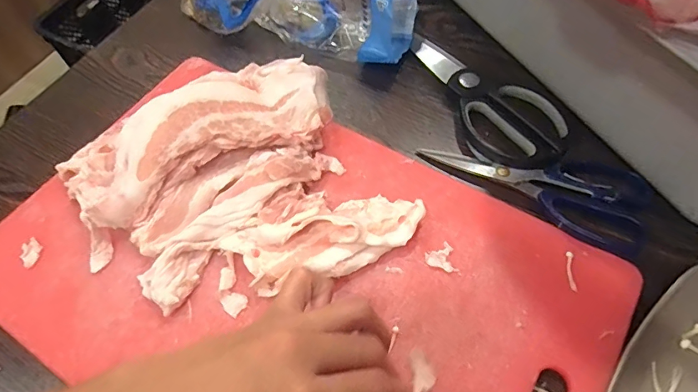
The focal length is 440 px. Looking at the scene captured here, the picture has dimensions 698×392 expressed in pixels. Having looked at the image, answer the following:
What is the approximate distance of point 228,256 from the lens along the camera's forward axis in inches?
12.94

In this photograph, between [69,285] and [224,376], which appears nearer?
[224,376]

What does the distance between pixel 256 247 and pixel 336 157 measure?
4.06 inches

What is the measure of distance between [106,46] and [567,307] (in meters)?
0.48

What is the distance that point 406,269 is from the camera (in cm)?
32.2

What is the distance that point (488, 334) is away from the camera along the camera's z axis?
0.30 meters

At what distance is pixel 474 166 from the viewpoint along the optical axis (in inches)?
14.68

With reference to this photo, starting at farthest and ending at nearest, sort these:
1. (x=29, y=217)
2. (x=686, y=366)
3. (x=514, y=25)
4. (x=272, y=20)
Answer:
(x=272, y=20), (x=514, y=25), (x=29, y=217), (x=686, y=366)

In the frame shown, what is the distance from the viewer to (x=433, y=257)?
32.5 centimetres

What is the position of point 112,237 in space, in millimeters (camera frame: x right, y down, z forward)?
(-176, 31, 329)

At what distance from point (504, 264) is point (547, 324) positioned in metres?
0.05

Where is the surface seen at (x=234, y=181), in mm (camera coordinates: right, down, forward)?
(-89, -12, 345)

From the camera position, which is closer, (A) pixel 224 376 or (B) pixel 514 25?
(A) pixel 224 376

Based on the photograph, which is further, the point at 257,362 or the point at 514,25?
the point at 514,25

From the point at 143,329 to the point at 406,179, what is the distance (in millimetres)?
222

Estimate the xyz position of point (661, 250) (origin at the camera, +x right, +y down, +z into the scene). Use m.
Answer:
(0.230, 0.040, 0.327)

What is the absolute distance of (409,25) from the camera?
0.45 metres

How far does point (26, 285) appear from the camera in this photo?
12.56 inches

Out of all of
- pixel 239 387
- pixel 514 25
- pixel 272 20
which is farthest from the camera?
pixel 272 20

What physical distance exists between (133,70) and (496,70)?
0.36 meters

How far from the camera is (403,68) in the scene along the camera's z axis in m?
0.43

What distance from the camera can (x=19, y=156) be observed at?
381mm

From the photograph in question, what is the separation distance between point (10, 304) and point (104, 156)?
0.399 feet
